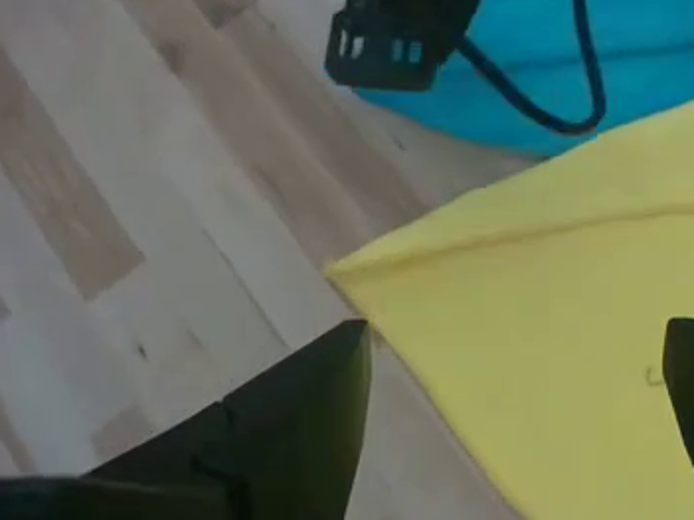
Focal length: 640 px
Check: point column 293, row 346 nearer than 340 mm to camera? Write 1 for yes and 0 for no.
0
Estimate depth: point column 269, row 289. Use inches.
17.0 in
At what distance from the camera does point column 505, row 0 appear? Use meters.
0.435 m
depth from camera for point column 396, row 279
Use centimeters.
41.3 cm
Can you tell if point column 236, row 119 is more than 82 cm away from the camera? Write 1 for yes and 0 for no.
0
